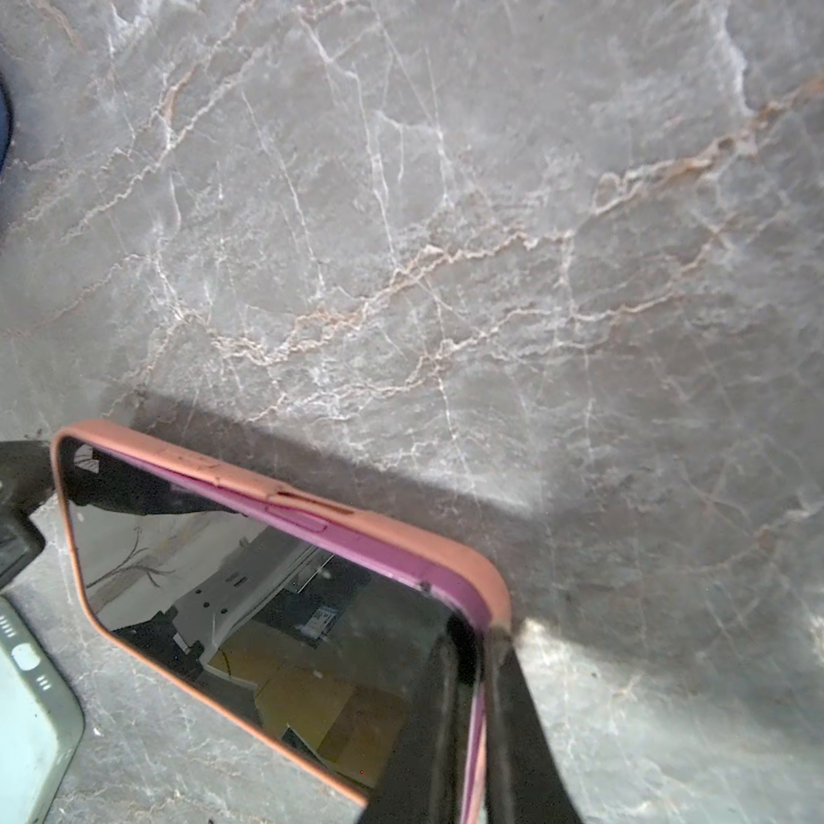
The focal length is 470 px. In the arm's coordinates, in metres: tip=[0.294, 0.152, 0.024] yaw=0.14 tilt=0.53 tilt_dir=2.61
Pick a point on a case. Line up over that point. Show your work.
Case: at (192, 457)
Spot straight below the gripper: (465, 660)
Error right in the image ≈ -0.086 m
Error up in the image ≈ 0.028 m
Image right, in the arm's axes = (cos(yaw), sin(yaw)) = (cos(0.14), sin(0.14)) = (0.990, 0.140)
Image up, in the arm's axes = (-sin(yaw), cos(yaw)) = (-0.140, 0.990)
Move = error right × image right + error up × image up = -0.086 × (0.990, 0.140) + 0.028 × (-0.140, 0.990) = (-0.089, 0.016) m
Target = tip + move = (0.294, 0.152) + (-0.089, 0.016) = (0.205, 0.168) m
Distance to move = √((-0.089)² + 0.016²) = 0.090 m
Already lined up (within 0.02 m)? 0.090 ≥ 0.02, so no
